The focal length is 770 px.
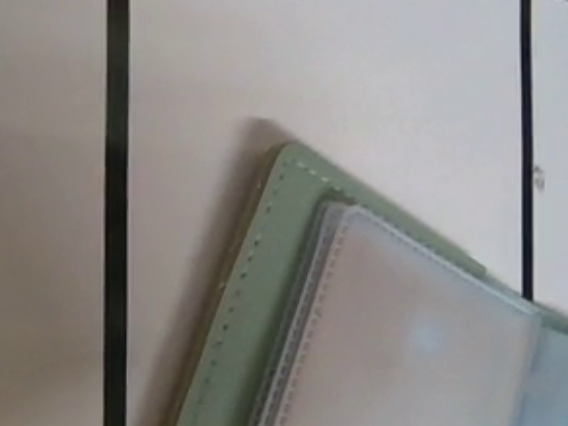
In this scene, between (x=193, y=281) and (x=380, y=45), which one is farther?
(x=380, y=45)

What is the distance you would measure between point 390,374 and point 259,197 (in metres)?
0.043

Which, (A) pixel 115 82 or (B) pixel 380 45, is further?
(B) pixel 380 45

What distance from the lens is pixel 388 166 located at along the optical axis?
153 mm

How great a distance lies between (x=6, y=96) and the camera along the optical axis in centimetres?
10.7

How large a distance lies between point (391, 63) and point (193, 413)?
0.255ft

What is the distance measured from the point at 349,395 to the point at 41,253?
62 millimetres

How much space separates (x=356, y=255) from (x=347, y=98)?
29 millimetres

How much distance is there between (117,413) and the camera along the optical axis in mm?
114

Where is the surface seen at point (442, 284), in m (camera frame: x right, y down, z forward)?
(0.031, 0.014, 0.158)

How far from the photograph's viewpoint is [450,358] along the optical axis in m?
0.156

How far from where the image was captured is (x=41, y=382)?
0.350ft

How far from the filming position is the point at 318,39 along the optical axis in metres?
0.144

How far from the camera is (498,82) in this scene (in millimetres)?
175

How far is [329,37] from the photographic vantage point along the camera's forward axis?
145 mm

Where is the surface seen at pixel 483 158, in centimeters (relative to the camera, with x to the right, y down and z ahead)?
(4.1, -1.1, 17.0)

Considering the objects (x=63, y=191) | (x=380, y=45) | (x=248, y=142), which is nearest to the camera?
(x=63, y=191)

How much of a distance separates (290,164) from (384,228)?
0.074 feet

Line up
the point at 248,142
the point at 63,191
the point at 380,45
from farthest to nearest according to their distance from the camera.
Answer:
the point at 380,45, the point at 248,142, the point at 63,191

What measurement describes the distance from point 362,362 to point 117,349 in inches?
1.92

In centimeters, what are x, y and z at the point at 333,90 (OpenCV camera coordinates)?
(0.9, -2.2, 14.5)

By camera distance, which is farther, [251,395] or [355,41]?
[355,41]

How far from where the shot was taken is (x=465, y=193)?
166mm
